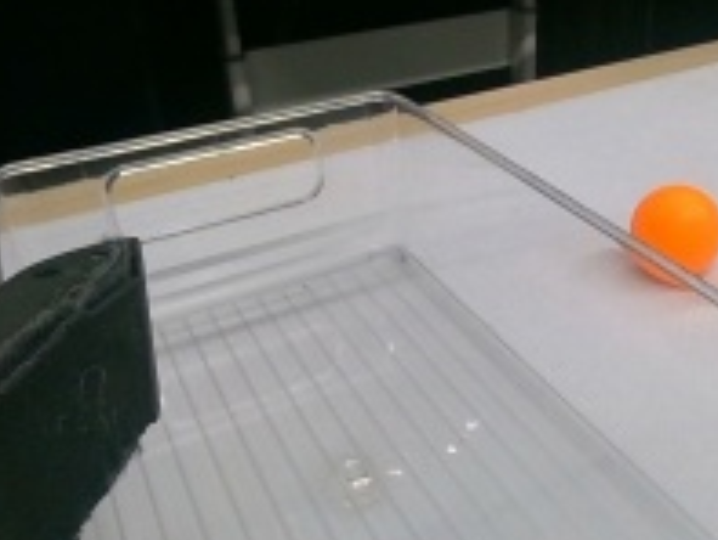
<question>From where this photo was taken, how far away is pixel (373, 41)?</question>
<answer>The z-distance from the camera to pixel (373, 41) is 188.7 cm.</answer>
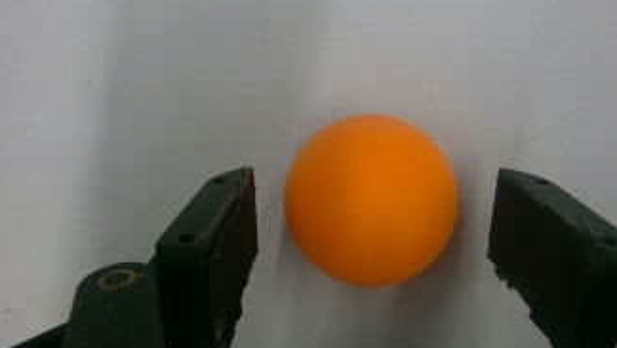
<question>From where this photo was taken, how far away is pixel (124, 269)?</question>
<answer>The z-distance from the camera to pixel (124, 269) is 7.0 cm.</answer>
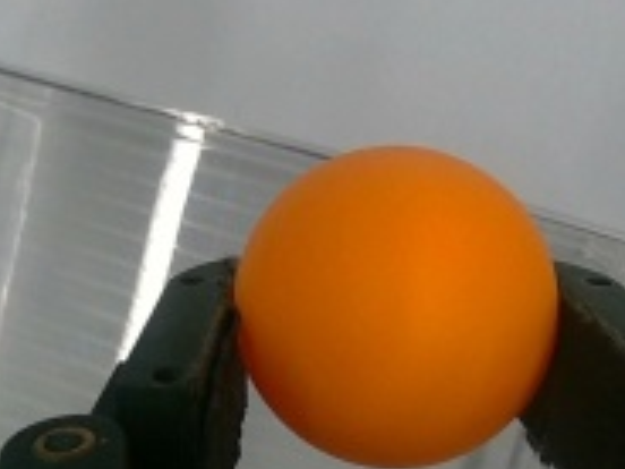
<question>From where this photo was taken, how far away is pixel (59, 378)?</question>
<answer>The z-distance from the camera to pixel (59, 378) is 28.3 cm.</answer>
